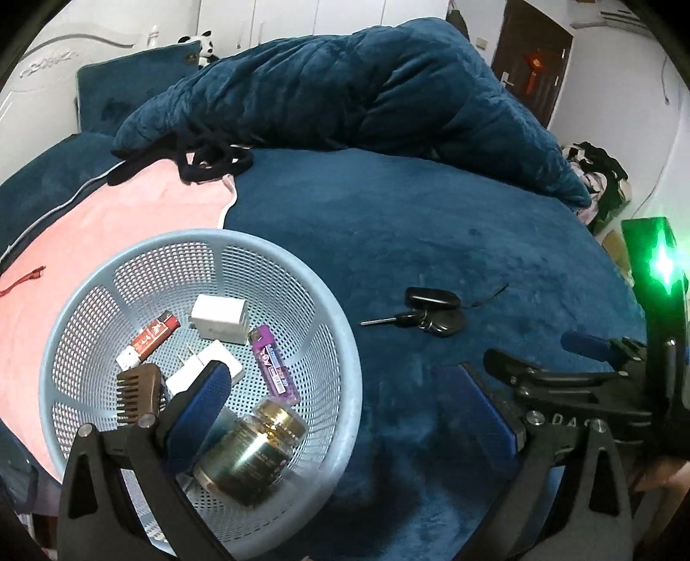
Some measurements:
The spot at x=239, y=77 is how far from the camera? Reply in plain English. Measured from the camera, the spot at x=239, y=77 is 46.9 cm away.
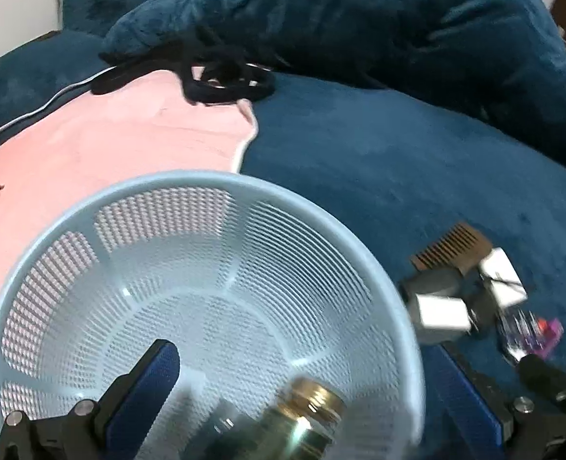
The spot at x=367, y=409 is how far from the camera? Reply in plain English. Measured from the camera, the spot at x=367, y=409 is 14.3 cm away.
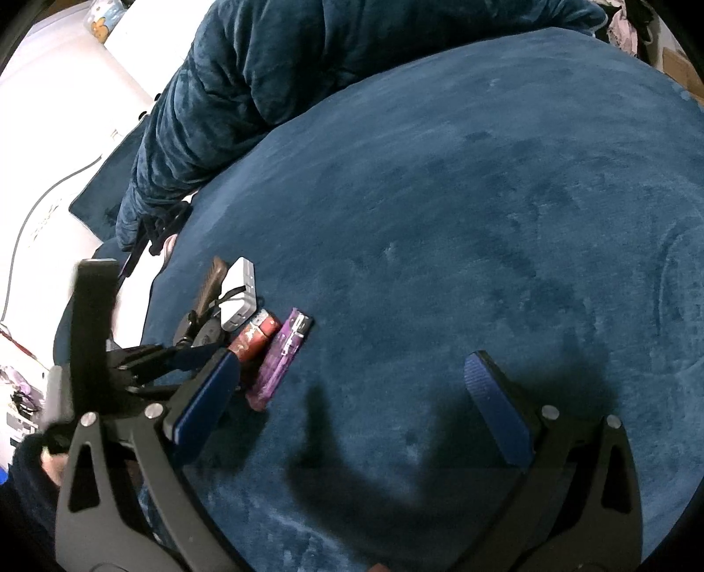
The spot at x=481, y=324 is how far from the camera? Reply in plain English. Measured from the camera, the spot at x=481, y=324 is 11.8 cm away.
